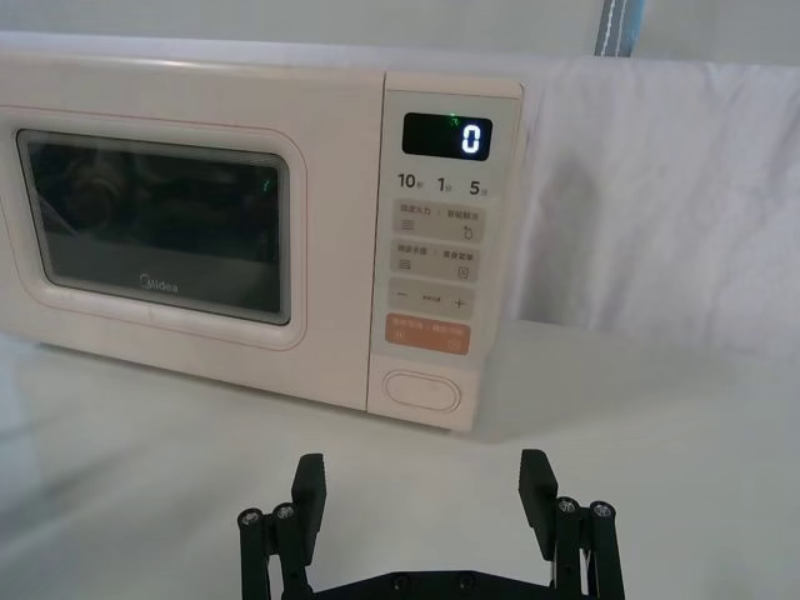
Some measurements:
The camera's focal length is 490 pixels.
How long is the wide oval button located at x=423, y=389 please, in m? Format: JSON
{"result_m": 0.058}
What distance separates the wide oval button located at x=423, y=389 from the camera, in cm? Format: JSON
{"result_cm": 36.0}
